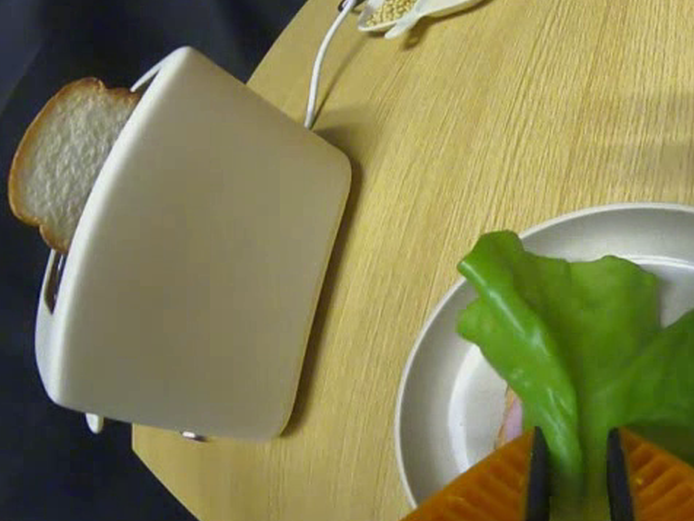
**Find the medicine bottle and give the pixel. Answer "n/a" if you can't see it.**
n/a

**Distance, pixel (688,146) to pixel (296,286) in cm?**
A straight line from pixel (688,146) to pixel (296,286) would be 24.2 cm long.

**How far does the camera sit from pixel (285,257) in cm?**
Pixel (285,257) has a depth from the camera of 29.1 cm.

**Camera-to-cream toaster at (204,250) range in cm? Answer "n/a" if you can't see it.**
From the look of it, the cream toaster at (204,250) is 25.2 cm from the camera.

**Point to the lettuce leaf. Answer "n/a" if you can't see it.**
(591,350)

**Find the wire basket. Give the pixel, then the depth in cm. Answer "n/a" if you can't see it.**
n/a

